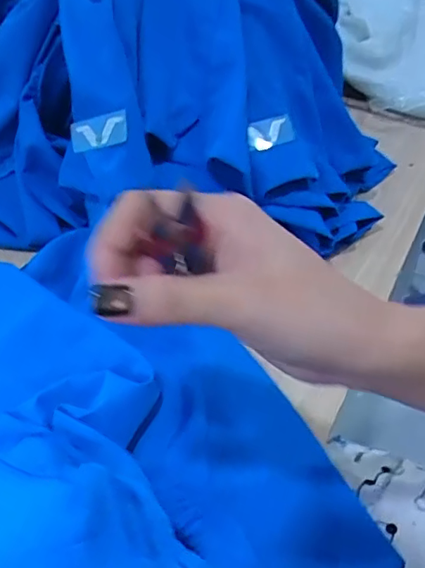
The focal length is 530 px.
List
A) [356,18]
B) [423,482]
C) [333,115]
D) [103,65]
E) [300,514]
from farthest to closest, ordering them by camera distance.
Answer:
1. [356,18]
2. [333,115]
3. [423,482]
4. [103,65]
5. [300,514]

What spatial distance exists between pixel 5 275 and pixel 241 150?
226mm

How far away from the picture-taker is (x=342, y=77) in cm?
66.7

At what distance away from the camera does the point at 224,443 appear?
382 mm

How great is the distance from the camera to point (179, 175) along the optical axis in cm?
46.6

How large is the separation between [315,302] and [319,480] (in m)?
0.218

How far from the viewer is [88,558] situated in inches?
5.95

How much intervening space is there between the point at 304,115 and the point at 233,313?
0.345 meters

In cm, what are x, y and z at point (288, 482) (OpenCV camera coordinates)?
(5.3, 13.9, 37.8)

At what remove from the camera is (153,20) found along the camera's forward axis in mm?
454

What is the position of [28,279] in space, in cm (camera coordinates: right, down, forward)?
(-15.1, -0.4, 43.0)

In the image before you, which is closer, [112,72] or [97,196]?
[112,72]

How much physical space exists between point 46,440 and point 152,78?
0.302 meters

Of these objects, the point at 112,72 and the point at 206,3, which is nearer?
the point at 112,72

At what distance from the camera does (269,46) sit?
1.577ft

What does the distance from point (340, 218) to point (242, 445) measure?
253 mm

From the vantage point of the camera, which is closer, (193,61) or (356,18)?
(193,61)

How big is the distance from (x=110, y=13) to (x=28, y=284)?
22.6cm

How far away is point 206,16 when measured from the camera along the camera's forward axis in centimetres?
46.4

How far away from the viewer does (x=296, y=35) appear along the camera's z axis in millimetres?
491

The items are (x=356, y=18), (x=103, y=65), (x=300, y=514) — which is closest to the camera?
(x=300, y=514)

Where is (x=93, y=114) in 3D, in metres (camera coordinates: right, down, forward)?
(-0.095, -0.136, 0.425)

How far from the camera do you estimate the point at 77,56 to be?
41.4 centimetres
